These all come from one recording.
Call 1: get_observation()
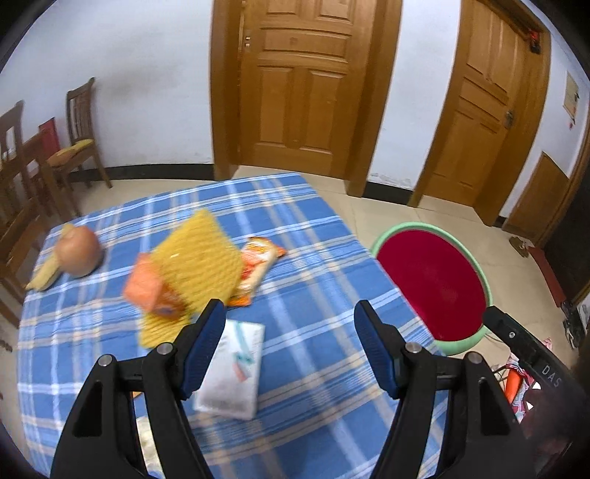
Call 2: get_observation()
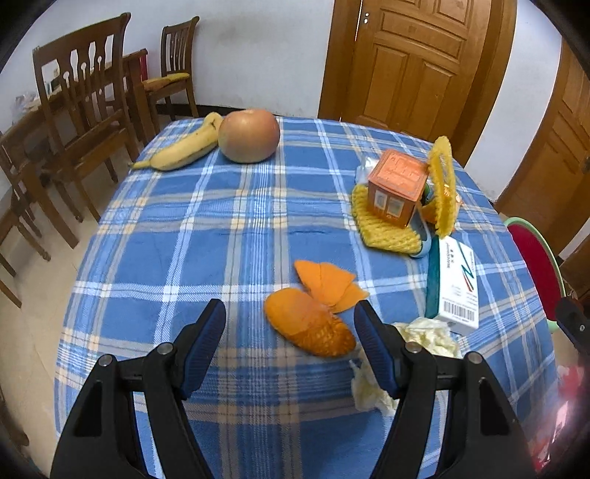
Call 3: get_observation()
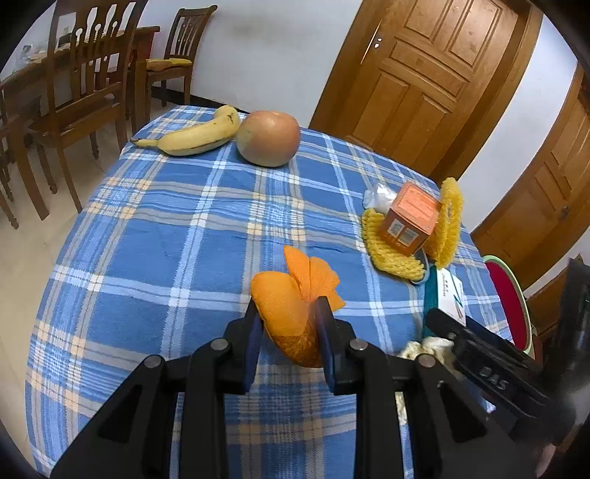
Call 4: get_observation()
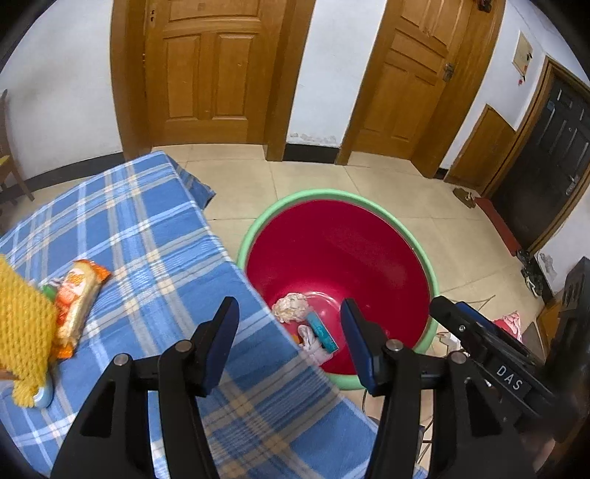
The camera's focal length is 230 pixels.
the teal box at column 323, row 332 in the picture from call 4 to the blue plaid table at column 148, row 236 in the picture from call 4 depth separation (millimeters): 175
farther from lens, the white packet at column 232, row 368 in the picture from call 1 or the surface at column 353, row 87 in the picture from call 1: surface at column 353, row 87 in the picture from call 1
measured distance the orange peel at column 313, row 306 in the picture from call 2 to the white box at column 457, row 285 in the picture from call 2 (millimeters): 127
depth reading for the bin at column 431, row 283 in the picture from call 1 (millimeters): 427
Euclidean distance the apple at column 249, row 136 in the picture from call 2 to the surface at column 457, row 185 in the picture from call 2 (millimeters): 327
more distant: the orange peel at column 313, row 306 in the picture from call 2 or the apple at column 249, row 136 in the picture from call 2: apple
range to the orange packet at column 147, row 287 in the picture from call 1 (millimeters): 163
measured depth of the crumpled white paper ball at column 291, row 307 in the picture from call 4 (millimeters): 427
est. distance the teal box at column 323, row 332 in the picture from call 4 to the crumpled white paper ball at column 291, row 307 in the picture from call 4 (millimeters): 83
